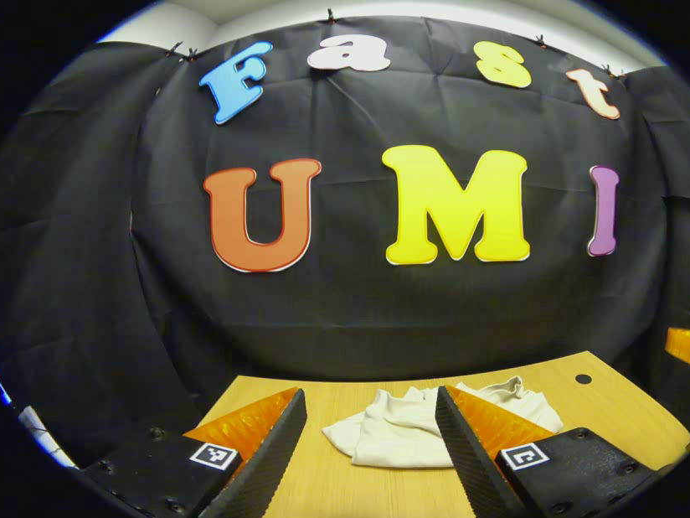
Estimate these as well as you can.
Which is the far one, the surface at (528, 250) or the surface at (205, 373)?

It would be the surface at (205, 373).

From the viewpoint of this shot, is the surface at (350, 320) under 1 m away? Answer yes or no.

yes

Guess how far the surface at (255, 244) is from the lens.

Around 0.633 m.

